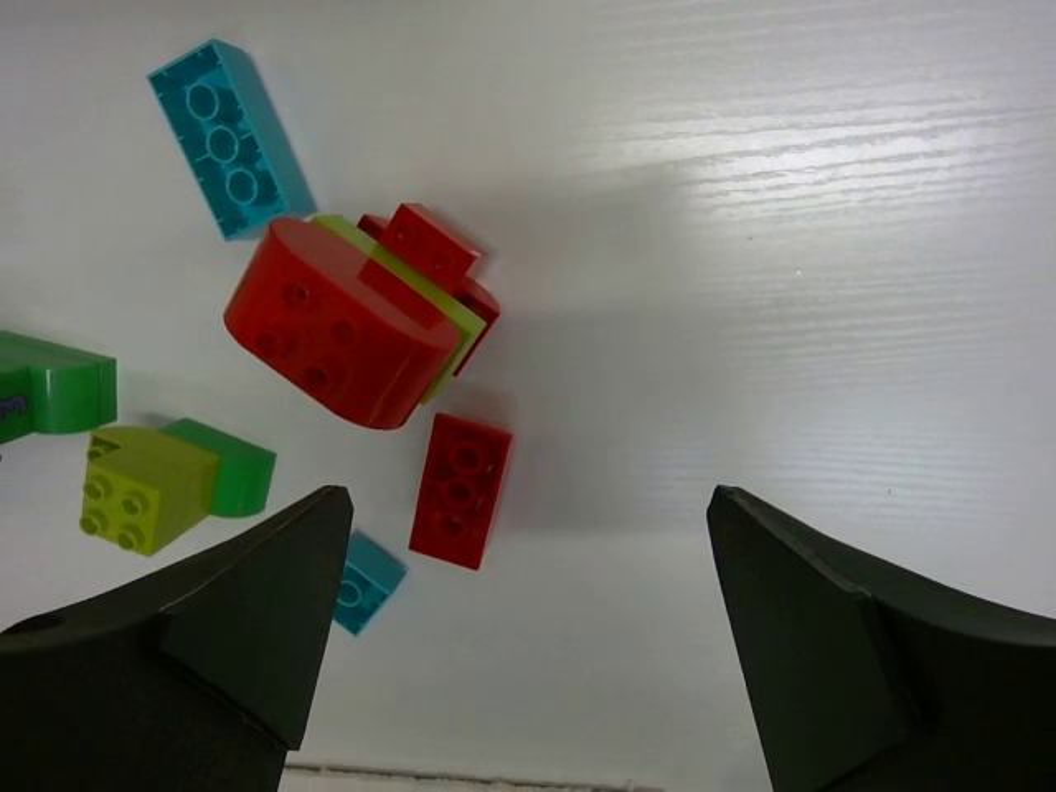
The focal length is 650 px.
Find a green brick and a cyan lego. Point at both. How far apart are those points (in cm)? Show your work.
Green brick: pixel (17, 400), depth ≈ 26.8 cm
Cyan lego: pixel (210, 91), depth ≈ 23.4 cm
Difference across the image ≈ 14.9 cm
Depth difference = 26.8 - 23.4 = 3.4 cm
Straight-line distance = √(difference across the image² + depth difference²) = √(14.9² + 3.4²) = 15.3 cm
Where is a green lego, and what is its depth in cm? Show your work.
Pixel: (71, 380)
Edge pixels: (58, 345), (58, 433)
Size in the image = 433 - 345 = 88 px
Actual size ≈ 4.1 cm
Distance from the camera = focal length × actual size / size in the image = 650 × 4.1 / 88 = 30.3 cm
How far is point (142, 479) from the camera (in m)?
0.249
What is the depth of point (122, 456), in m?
0.258
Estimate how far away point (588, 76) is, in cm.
23.0
